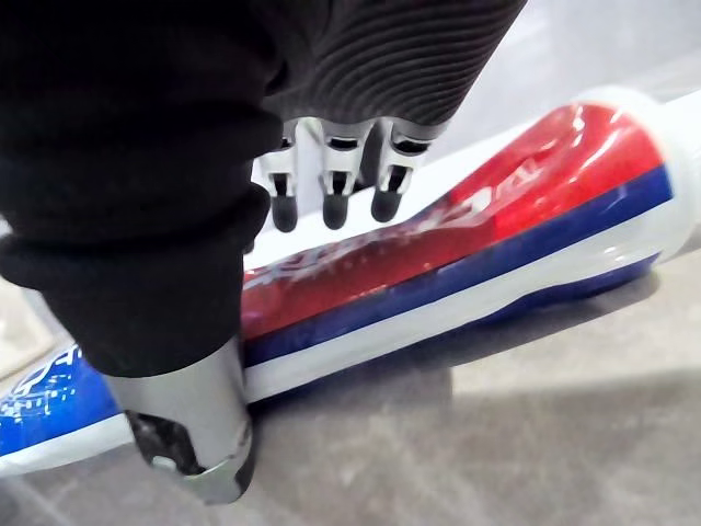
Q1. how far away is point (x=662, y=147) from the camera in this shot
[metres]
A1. I'd say 0.088 m.

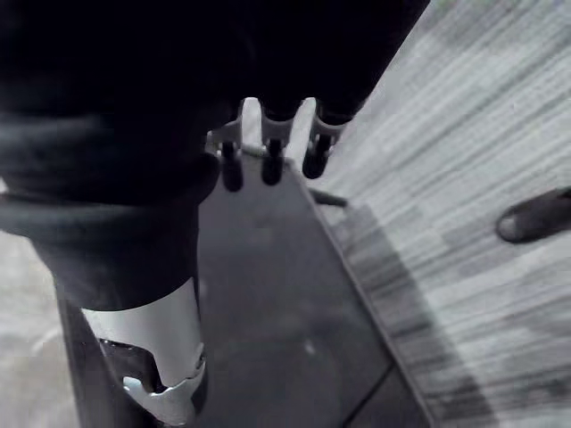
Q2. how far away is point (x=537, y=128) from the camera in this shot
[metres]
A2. I'd say 0.440 m.

